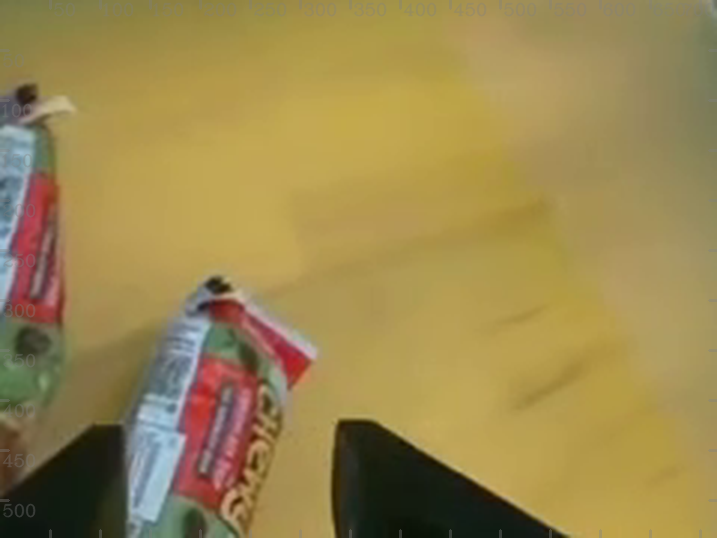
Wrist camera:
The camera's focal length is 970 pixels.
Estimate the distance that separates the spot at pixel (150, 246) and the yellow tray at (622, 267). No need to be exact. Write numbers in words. Six inches.
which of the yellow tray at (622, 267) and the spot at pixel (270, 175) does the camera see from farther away The yellow tray at (622, 267).
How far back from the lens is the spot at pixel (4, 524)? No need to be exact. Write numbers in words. Three inches.
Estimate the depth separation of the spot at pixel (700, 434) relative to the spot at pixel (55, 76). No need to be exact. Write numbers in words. Three inches.
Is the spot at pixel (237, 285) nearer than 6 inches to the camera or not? No.
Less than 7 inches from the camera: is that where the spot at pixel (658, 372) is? No.
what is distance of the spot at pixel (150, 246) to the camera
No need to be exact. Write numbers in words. Nine inches.
